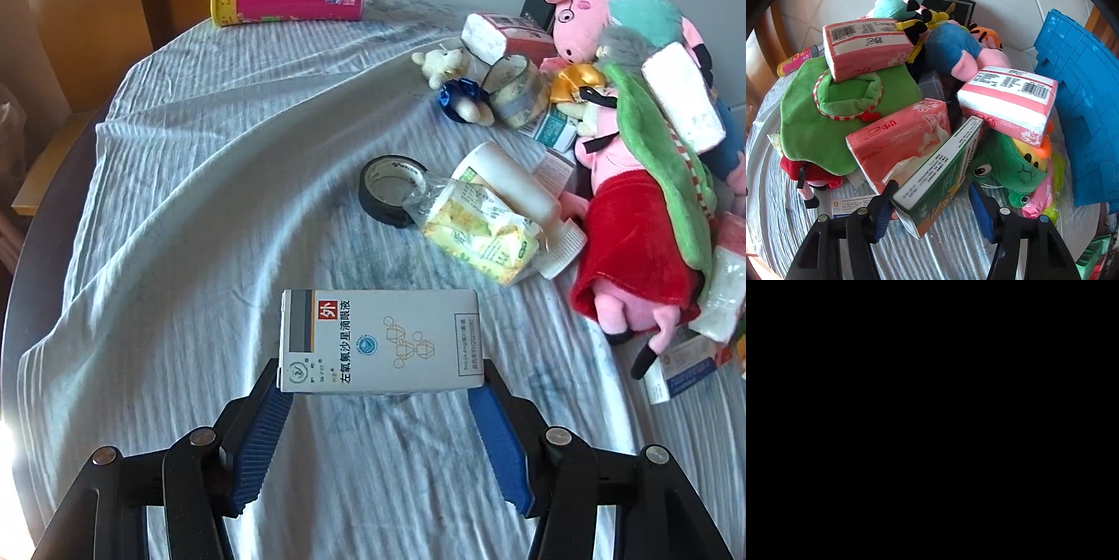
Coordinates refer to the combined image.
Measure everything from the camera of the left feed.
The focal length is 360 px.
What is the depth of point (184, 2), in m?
0.429
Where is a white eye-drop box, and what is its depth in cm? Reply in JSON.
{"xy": [381, 340], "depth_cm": 10.1}
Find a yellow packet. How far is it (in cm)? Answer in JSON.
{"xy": [482, 235], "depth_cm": 22.3}
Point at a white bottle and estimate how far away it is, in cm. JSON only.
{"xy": [517, 200], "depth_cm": 22.6}
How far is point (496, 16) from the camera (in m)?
0.368
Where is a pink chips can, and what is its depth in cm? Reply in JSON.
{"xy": [290, 0], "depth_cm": 36.2}
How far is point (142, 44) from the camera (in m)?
0.447
